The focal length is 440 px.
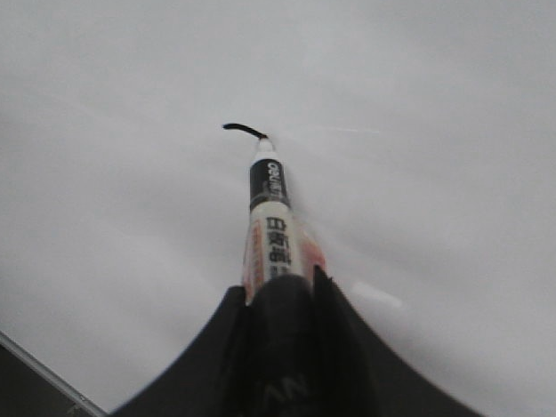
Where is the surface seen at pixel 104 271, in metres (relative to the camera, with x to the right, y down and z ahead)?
(-0.121, 0.044, 0.309)

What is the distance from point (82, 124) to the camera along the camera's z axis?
10.04 inches

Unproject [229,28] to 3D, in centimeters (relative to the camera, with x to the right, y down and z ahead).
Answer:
(-2.3, -8.7, 21.1)

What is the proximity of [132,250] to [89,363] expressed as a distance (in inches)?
6.05

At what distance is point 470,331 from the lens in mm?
191

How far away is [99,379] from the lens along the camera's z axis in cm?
38.2

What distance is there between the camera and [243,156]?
8.62 inches

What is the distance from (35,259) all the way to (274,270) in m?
0.285

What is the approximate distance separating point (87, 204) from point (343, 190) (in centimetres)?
17.6

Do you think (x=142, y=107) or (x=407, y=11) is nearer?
(x=407, y=11)

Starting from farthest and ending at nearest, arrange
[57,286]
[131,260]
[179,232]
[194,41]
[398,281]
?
[57,286], [131,260], [179,232], [194,41], [398,281]

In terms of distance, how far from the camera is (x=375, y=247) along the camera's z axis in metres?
0.197

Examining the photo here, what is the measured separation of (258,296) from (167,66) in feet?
0.529

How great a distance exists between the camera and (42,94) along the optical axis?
260mm

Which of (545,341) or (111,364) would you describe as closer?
(545,341)

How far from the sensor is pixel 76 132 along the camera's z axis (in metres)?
0.260

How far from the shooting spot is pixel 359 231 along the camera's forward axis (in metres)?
0.199

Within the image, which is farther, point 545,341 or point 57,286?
point 57,286

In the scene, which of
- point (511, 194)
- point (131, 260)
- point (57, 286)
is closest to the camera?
point (511, 194)

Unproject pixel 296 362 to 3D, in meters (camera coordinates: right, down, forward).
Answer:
(0.003, 0.028, 0.079)

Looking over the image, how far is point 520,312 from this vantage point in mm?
178

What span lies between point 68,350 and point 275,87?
0.312 metres

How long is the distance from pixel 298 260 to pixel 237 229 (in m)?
0.103
